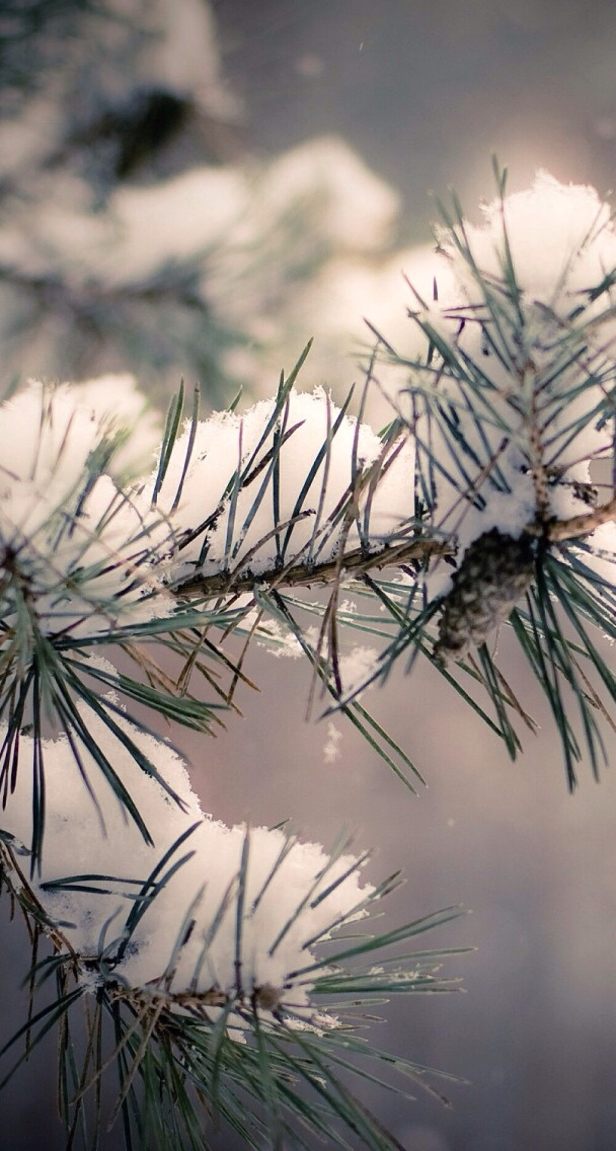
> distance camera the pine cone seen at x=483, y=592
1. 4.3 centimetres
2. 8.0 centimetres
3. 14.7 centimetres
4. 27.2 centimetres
4
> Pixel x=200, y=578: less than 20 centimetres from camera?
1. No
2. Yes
1
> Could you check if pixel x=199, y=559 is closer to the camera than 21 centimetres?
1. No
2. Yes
1
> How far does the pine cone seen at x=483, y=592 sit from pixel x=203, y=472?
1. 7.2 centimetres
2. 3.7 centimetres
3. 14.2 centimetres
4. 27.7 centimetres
3
